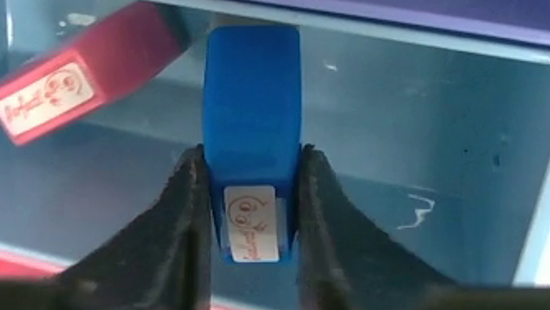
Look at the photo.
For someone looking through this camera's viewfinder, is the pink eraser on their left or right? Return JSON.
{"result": "left"}

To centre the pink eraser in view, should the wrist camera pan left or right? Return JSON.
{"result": "left"}

